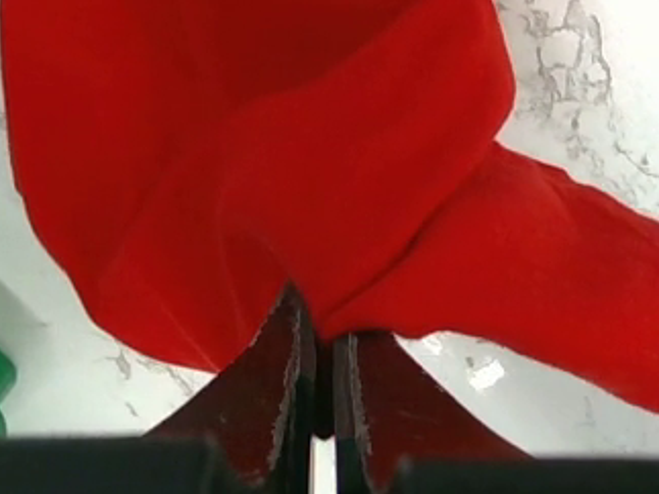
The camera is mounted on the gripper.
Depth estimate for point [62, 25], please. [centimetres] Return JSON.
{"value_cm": 28.2}

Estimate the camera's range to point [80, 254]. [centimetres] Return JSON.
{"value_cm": 29.1}

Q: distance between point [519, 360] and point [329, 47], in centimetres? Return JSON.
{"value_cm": 17.3}

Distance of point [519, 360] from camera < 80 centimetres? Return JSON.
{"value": true}

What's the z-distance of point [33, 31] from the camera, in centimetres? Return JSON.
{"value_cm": 28.4}

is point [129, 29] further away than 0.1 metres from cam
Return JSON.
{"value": true}

